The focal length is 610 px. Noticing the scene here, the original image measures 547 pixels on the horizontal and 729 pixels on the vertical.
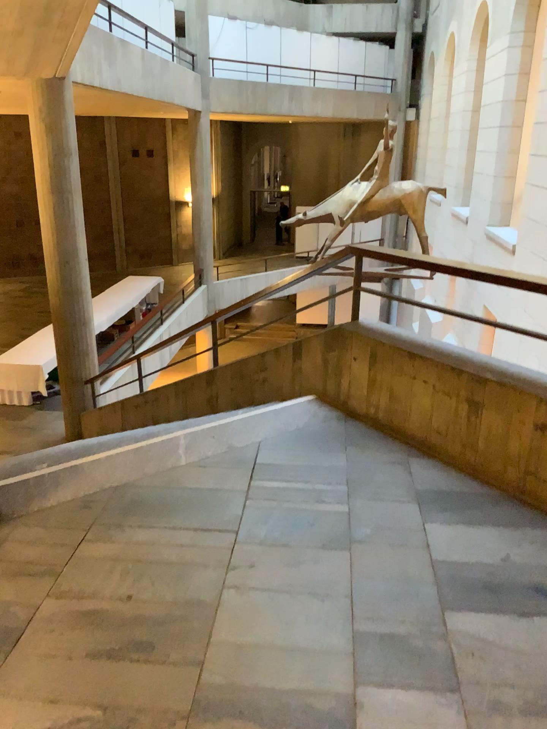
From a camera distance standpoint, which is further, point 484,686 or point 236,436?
point 236,436

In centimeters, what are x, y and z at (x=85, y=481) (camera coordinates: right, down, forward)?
(-86, 58, 280)

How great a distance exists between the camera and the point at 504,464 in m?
2.76

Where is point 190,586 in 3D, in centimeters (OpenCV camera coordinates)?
(-29, 81, 214)

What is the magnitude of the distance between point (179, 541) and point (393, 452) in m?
1.24

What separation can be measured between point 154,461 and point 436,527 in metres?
1.37

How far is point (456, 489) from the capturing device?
2.76 meters

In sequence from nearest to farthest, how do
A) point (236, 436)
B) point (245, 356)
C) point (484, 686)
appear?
point (484, 686)
point (236, 436)
point (245, 356)

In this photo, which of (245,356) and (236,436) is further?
(245,356)

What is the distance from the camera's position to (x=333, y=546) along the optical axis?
7.72 feet

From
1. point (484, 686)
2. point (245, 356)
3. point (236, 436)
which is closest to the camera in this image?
point (484, 686)

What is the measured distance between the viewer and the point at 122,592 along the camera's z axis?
6.95 feet

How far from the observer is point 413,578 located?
7.17 feet

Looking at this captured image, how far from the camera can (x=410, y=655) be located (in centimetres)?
186

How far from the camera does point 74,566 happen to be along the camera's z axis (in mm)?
2250

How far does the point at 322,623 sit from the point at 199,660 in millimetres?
410

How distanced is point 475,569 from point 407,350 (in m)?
1.28

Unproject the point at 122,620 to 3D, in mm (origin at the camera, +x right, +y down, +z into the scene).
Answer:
(-491, 867, 1992)

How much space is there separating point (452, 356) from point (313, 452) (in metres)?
0.84

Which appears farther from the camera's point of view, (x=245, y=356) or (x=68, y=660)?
(x=245, y=356)

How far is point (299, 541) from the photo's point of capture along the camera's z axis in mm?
2387

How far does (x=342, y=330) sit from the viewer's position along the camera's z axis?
3.61 m

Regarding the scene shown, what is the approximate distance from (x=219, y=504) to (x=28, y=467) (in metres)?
0.92
